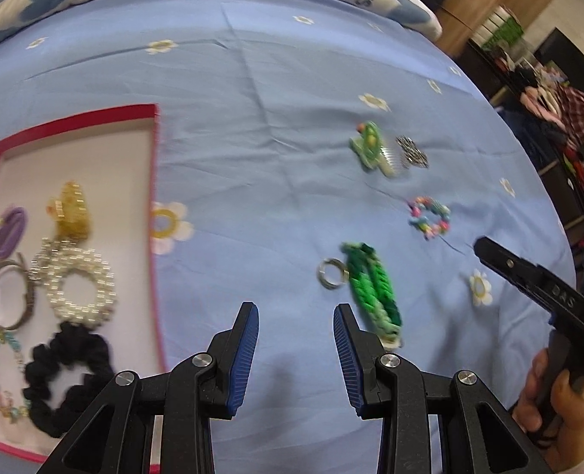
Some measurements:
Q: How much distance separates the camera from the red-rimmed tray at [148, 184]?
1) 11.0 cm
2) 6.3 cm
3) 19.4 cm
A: 3) 19.4 cm
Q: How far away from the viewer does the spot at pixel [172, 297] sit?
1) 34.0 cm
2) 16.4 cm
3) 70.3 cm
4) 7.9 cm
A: 2) 16.4 cm
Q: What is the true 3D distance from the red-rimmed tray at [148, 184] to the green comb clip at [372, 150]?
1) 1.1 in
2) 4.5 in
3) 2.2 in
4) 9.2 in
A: 4) 9.2 in
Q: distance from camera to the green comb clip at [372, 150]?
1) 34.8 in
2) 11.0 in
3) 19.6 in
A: 2) 11.0 in
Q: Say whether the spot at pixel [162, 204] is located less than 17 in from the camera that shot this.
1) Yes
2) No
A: 1) Yes
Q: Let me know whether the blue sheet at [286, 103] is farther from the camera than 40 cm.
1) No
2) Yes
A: 1) No
